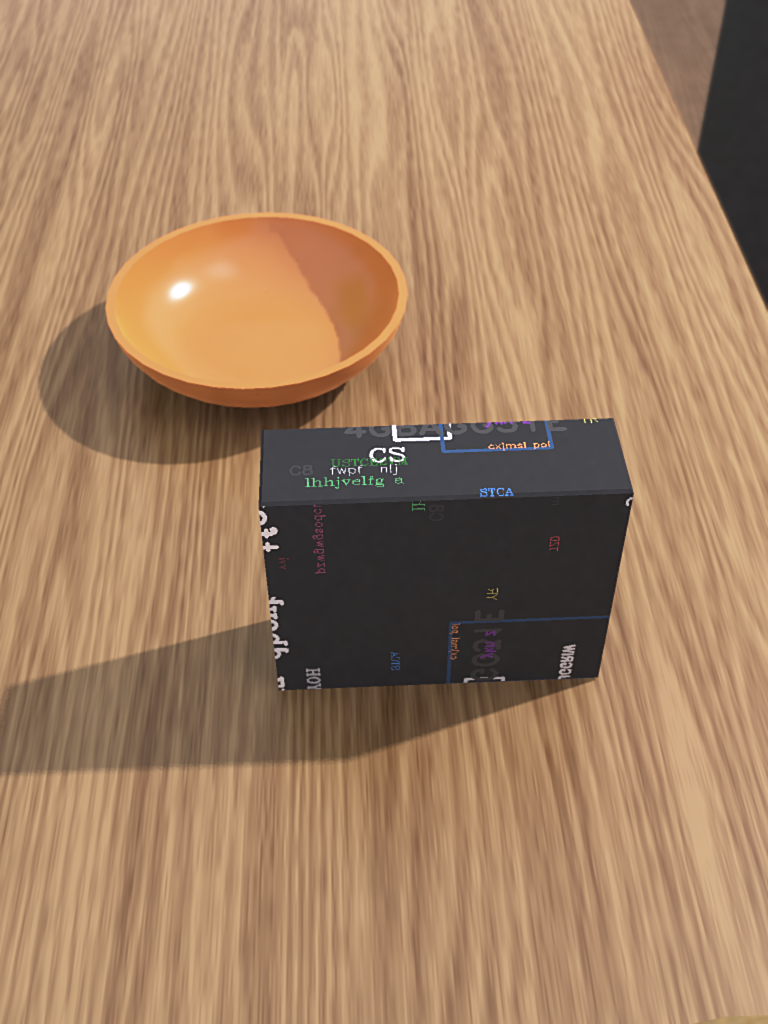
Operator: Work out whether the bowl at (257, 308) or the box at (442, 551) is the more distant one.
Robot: the bowl
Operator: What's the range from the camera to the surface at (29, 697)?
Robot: 34.3 cm
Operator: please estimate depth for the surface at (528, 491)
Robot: 29.3 cm
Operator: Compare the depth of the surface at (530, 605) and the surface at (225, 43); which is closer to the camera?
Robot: the surface at (530, 605)
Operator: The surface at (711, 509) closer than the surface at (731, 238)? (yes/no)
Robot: yes
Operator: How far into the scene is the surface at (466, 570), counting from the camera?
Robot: 31.1 cm
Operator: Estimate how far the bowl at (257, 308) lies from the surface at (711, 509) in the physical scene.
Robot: 18.6 cm
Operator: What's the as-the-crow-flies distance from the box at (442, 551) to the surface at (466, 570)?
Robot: 1.0 cm
